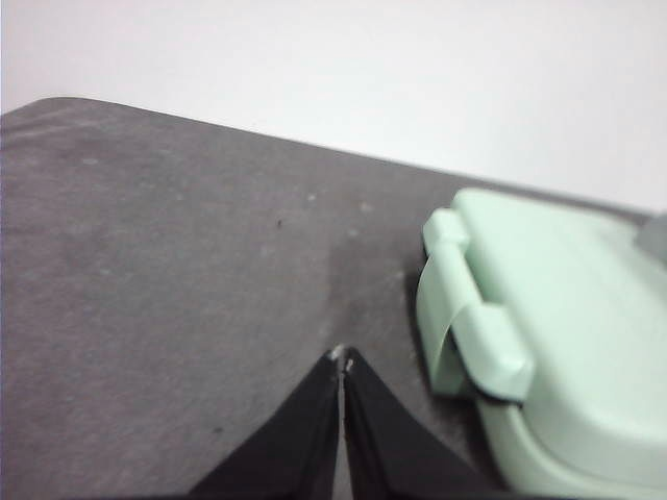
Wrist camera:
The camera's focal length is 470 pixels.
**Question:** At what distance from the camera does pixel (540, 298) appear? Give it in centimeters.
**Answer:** 26.7 cm from the camera.

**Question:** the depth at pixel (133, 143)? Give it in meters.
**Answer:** 0.569 m, roughly.

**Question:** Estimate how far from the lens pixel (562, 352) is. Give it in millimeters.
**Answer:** The depth is 229 mm.

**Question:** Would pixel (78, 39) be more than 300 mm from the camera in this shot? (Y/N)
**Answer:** Y

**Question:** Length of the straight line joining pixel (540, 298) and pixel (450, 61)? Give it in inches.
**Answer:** 19.3 in

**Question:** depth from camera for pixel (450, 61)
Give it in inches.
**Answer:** That's 26.0 in.

